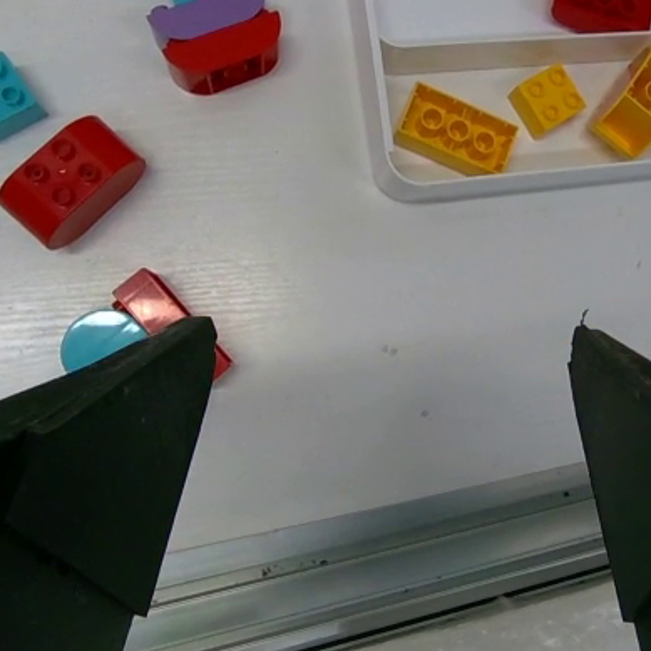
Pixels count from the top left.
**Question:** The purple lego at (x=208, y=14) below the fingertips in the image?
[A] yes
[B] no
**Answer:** B

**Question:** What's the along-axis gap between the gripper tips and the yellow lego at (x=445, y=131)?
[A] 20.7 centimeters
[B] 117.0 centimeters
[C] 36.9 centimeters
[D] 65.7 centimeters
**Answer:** A

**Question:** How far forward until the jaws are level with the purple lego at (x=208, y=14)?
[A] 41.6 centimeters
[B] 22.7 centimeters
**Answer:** B

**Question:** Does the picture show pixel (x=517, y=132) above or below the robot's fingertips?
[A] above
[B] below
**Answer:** A

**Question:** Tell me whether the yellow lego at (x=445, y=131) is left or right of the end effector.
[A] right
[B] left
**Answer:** A

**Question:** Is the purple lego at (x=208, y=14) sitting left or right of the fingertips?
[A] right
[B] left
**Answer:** B

